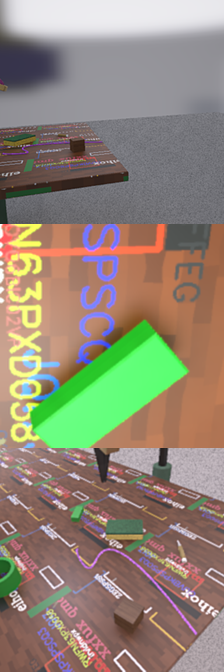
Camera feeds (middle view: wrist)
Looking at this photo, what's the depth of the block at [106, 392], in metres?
0.247 metres, roughly.
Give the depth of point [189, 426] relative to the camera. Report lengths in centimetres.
I'd say 28.9 centimetres.
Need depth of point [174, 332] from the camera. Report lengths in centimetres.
Close to 26.5 centimetres.
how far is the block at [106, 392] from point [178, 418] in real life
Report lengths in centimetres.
It comes to 5.6 centimetres.
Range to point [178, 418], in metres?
Around 0.286 metres.
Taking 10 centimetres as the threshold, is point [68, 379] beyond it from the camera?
Yep.
